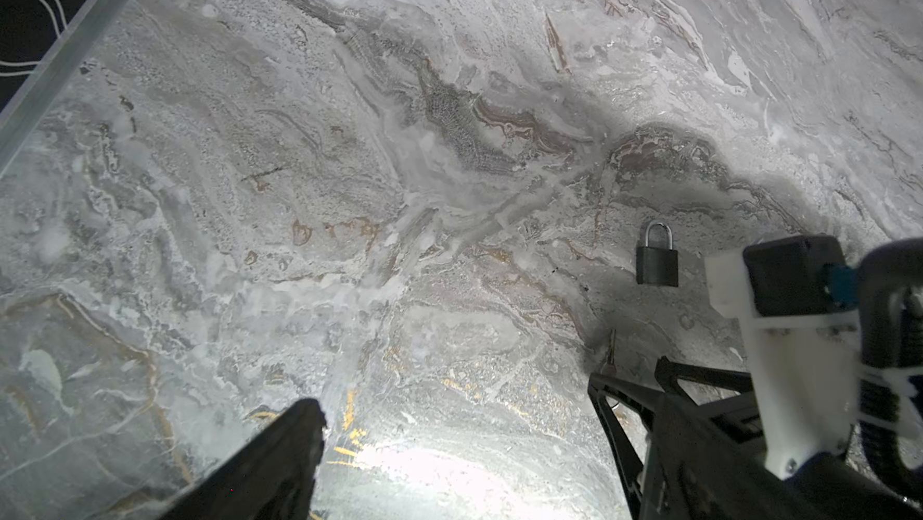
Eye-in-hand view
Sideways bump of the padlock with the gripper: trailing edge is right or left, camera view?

left

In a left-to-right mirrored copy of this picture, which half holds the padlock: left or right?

left

